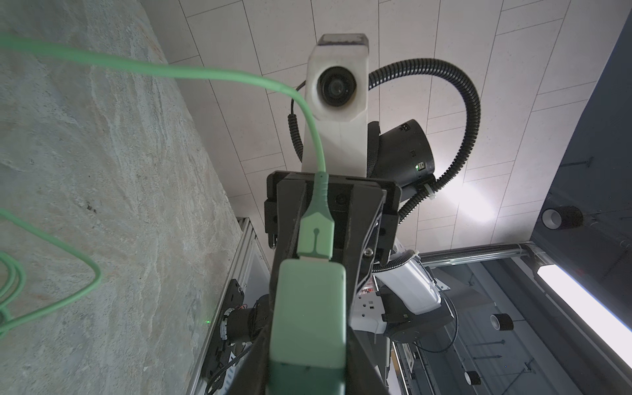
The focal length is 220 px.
Check which of the point at (218, 37) and the point at (393, 281) is farther from the camera. Use a full sentence.
In terms of distance to the camera, between the point at (218, 37) and the point at (393, 281) the larger belongs to the point at (218, 37).
What's the depth to the point at (364, 217)? Use a full sentence.
Relative to the camera, the point at (364, 217) sits at a depth of 12.9 centimetres.
For this image, determine the depth of the point at (481, 78). Use a full sentence.
The camera depth at the point at (481, 78) is 51.0 centimetres.
Please identify which of the point at (78, 278) and the point at (358, 220) is nearest the camera. Use a full sentence.
Measured from the camera, the closer of the point at (78, 278) and the point at (358, 220) is the point at (358, 220).
How far back from the lens is the point at (464, 248)? Use a full sentence.
The z-distance from the camera to the point at (464, 248) is 82.7 centimetres.
In three-dimensional space, how far apart are the point at (464, 248) and the point at (393, 281)? Use a full sentence.
distance from the point at (464, 248) to the point at (393, 281) is roughly 65.9 centimetres
